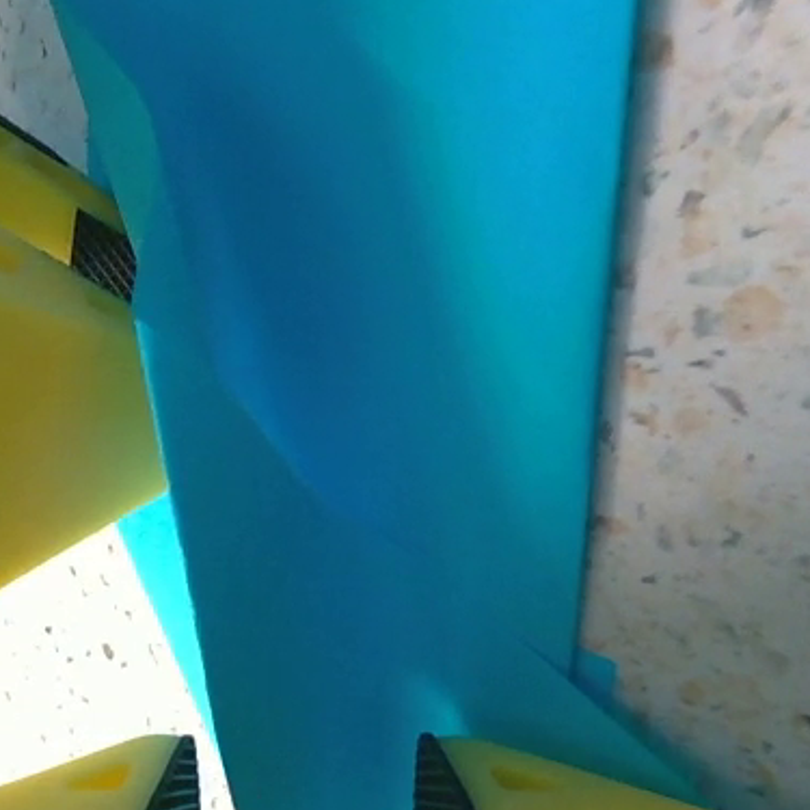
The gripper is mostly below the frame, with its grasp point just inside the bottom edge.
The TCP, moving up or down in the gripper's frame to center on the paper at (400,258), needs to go 0.051 metres up.
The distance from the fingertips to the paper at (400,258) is 0.059 metres.
